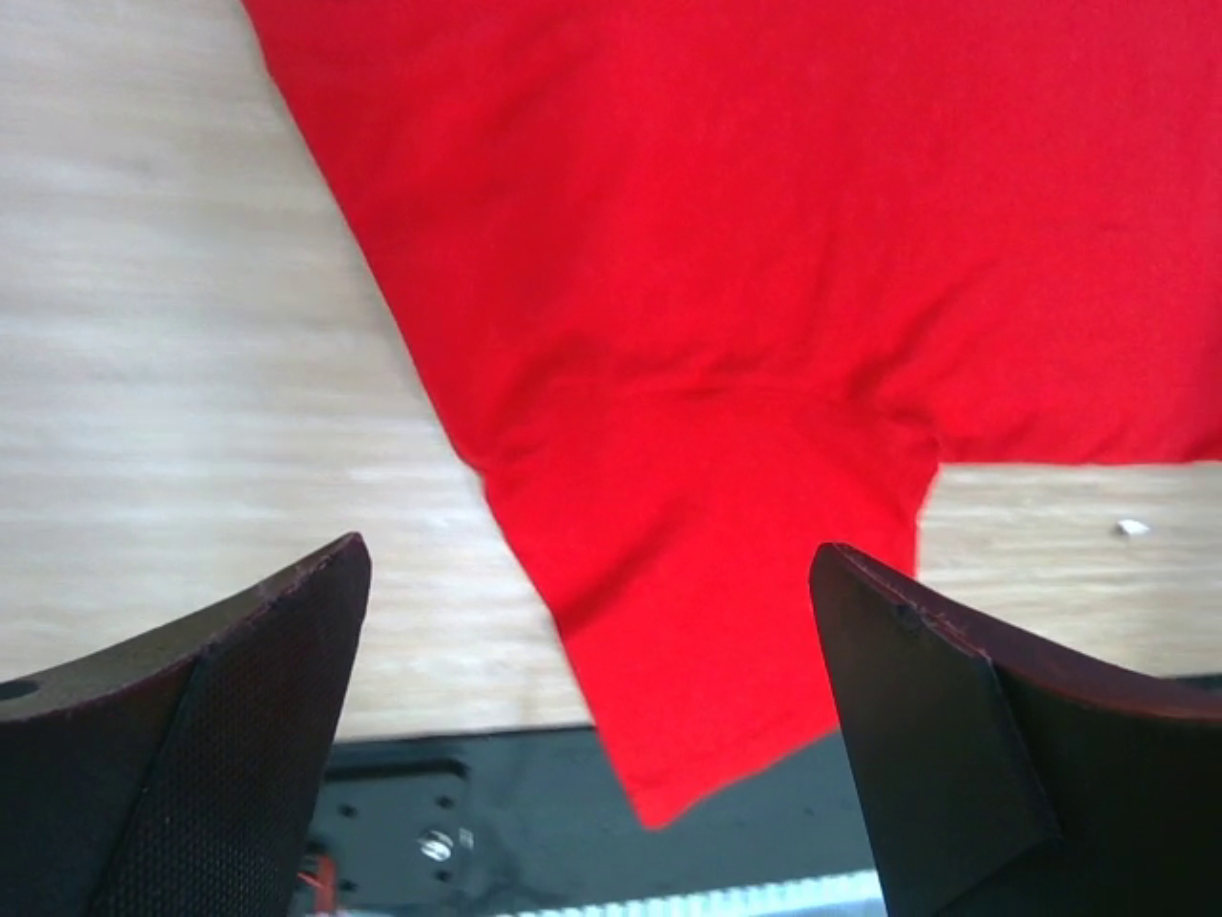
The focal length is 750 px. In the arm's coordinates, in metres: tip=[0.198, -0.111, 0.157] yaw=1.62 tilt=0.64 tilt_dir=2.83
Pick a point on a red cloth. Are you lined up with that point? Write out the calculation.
Red cloth: pixel (728, 266)
Going straight down, the gripper lands at: (501, 406)
Error right in the picture ~ 0.091 m
Error up in the picture ~ 0.052 m
Picture right, in the arm's axes = (cos(yaw), sin(yaw)) = (cos(1.62), sin(1.62)) = (-0.049, 0.999)
Picture up, in the arm's axes = (-sin(yaw), cos(yaw)) = (-0.999, -0.049)
Move = error right * picture right + error up * picture up = 0.091 * (-0.049, 0.999) + 0.052 * (-0.999, -0.049) = (-0.056, 0.088) m
Goal = tip + move = (0.198, -0.111) + (-0.056, 0.088) = (0.142, -0.023) m
Length of the move = sqrt((-0.056)**2 + 0.088**2) = 0.104 m
Lined up (within 0.02 m)? 0.104 >= 0.02, so no
